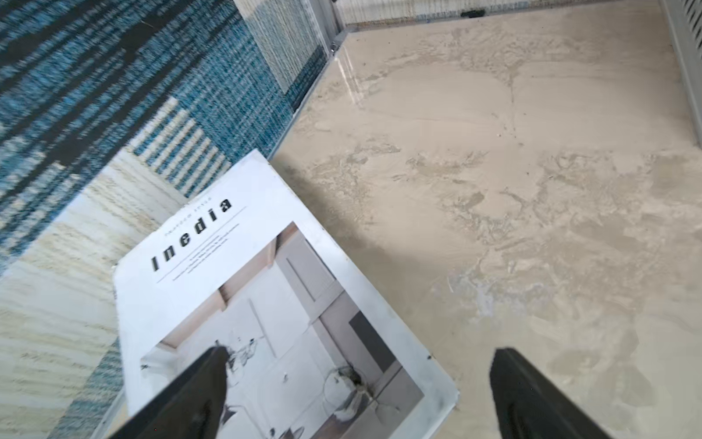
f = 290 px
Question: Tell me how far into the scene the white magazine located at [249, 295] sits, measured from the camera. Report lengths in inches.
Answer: 8.9 in.

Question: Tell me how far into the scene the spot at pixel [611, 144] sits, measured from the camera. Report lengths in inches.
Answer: 9.0 in.

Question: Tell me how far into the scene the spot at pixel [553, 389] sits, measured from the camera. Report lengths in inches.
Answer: 3.0 in.

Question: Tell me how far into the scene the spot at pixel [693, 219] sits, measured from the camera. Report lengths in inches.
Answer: 7.3 in.

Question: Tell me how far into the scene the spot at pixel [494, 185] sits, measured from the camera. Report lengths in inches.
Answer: 9.8 in.

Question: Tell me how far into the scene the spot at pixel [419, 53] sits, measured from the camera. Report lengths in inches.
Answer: 15.2 in.

